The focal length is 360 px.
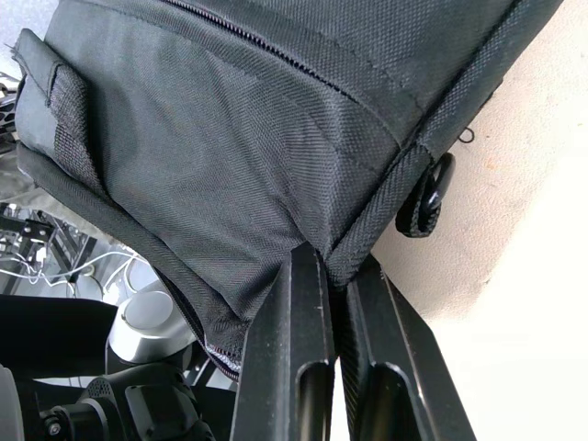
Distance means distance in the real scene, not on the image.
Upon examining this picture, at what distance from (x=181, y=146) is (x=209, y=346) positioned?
2.63 inches

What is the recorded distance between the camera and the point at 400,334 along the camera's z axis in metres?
0.065

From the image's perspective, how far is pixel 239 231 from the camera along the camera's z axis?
0.362 feet

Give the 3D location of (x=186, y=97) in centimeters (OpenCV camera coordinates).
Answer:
(-3.4, -3.9, 11.5)

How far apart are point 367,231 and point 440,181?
0.020m

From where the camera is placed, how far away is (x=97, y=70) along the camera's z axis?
0.153m

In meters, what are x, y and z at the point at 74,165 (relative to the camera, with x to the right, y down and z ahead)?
(-0.095, -0.023, 0.154)

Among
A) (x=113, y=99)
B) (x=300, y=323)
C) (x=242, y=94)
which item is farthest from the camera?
(x=113, y=99)

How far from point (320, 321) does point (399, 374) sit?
16mm

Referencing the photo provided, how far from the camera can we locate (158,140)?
12.9 cm

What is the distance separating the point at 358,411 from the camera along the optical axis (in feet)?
0.207

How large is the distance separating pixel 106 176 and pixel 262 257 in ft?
0.287

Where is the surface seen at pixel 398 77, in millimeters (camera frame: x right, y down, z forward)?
(22, -29, 74)

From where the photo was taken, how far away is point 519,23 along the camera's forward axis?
0.250ft

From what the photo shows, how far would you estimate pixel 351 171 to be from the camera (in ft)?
0.251

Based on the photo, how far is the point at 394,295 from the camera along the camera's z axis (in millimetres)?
70

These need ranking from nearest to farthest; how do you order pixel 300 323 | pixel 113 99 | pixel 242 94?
pixel 300 323
pixel 242 94
pixel 113 99

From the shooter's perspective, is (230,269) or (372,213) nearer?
(372,213)

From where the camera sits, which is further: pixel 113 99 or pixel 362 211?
pixel 113 99

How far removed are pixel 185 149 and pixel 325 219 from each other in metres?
0.063

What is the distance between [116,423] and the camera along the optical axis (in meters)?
0.291

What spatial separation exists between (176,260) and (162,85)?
0.062m

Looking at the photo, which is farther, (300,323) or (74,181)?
(74,181)
